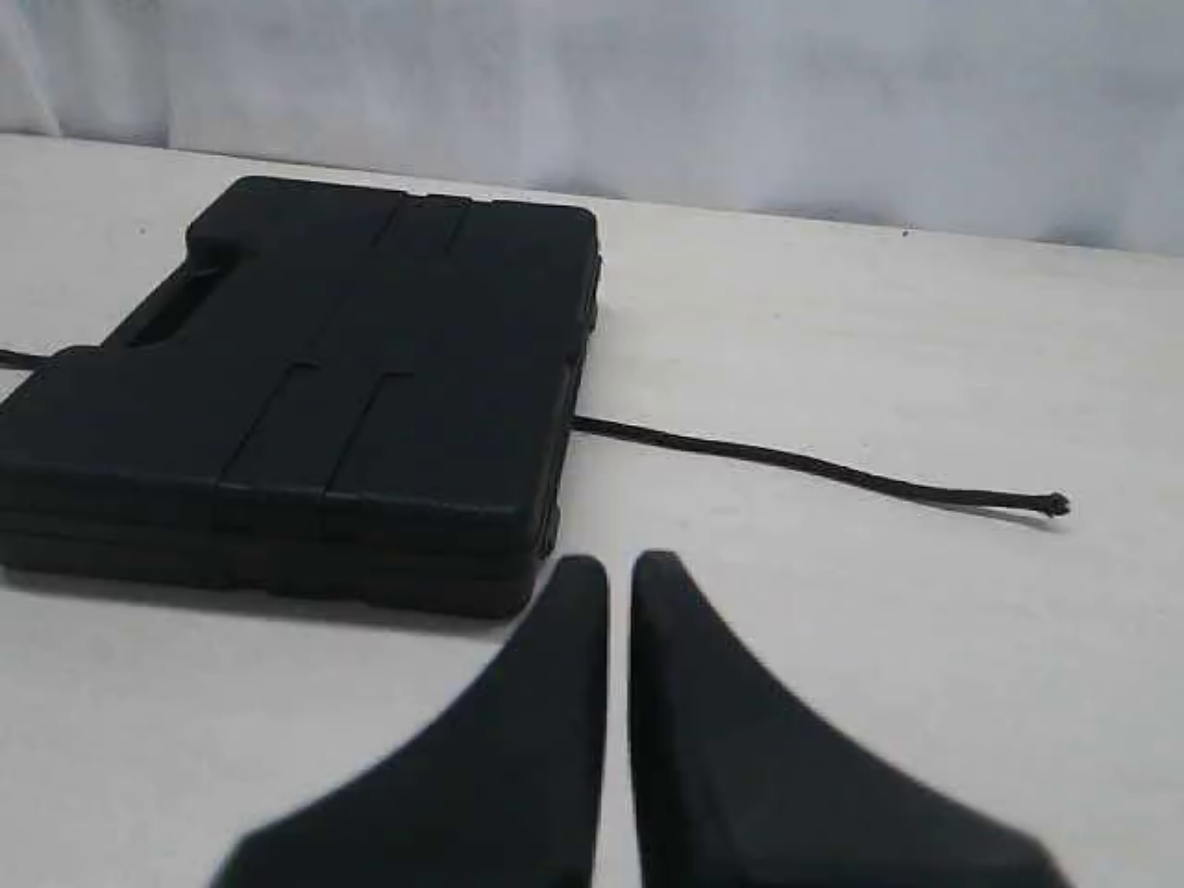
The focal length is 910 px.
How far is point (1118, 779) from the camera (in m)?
0.31
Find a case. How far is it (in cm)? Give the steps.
Position in the image: (326, 415)
Edges: (50, 362), (571, 416)
Apparent span = sqrt((571 - 50)^2 + (416 - 362)^2) = 524 px
Actual span: about 21.0 cm
Depth = focal length * actual span / apparent span = 910 * 21.0 / 524 = 36.5 cm
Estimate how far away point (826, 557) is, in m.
0.39
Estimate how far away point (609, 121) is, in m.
0.69
